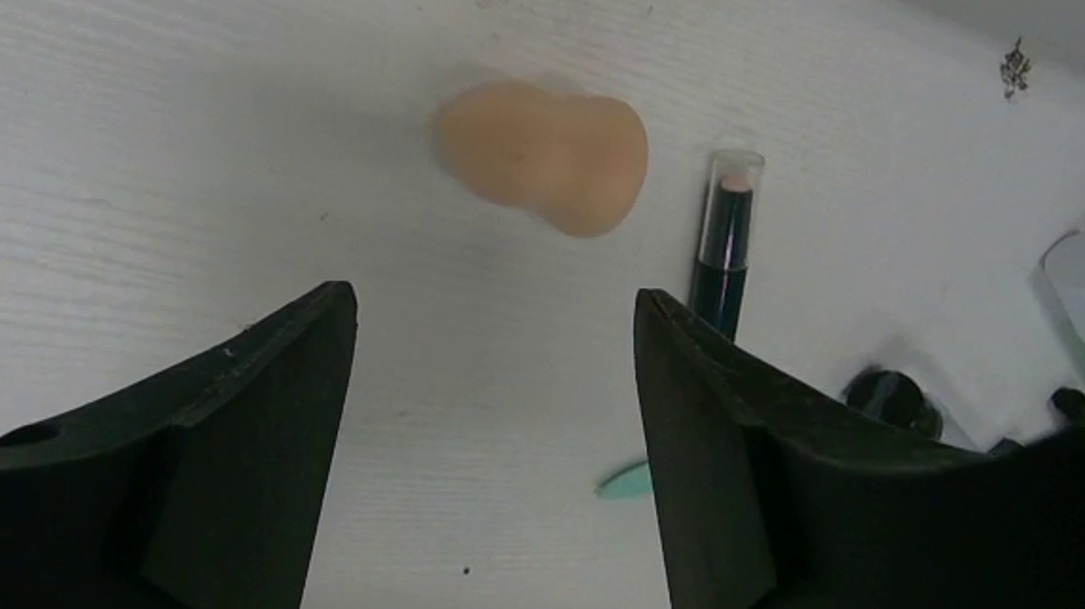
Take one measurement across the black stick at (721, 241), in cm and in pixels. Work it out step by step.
Real span ≈ 1.6 cm
Opposite edges: (698, 238), (747, 246)
Span in pixels = √((747 − 698)² + (246 − 238)²) = 50 px
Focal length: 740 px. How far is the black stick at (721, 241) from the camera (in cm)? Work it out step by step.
Depth = focal length × real span / span in pixels = 740 × 1.6 / 50 = 23.7 cm
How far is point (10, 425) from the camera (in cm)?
20.3
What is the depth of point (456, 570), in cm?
27.2
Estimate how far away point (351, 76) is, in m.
0.198
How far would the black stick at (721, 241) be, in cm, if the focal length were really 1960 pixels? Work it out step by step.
Depth = focal length × real span / span in pixels = 1960 × 1.6 / 50 = 62.7 cm
